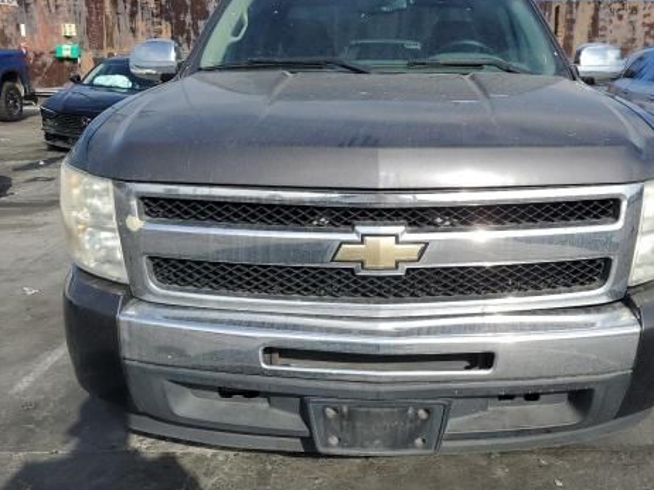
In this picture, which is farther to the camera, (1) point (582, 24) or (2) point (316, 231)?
(1) point (582, 24)

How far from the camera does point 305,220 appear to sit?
2.05m

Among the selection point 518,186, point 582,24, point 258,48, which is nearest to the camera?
point 518,186

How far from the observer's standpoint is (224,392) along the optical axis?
221cm

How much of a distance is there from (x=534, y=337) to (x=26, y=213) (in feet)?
21.7

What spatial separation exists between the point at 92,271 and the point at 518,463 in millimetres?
1775

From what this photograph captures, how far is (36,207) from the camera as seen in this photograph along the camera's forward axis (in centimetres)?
773

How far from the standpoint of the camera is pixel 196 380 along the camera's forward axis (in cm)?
212

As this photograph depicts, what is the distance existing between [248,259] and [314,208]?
249mm

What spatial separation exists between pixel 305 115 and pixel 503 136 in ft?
2.01

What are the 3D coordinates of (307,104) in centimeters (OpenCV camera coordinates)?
(-6, -47, 235)

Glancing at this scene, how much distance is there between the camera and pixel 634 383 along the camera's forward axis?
2.10 metres

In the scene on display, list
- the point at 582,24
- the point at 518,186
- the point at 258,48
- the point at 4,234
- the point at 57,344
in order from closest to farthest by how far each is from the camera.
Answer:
the point at 518,186 < the point at 258,48 < the point at 57,344 < the point at 4,234 < the point at 582,24

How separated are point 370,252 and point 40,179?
8.48m

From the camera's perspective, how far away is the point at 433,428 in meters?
2.10

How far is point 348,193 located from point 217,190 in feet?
1.26

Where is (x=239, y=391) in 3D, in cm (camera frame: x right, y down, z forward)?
(-27, 45, 219)

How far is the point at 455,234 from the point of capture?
1998 mm

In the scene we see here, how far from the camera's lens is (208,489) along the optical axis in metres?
2.66

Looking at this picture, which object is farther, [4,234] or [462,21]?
[4,234]

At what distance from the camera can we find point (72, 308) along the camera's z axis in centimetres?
227

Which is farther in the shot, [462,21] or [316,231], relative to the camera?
[462,21]

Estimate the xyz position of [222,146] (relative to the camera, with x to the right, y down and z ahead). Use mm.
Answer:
(-299, -284, 2065)
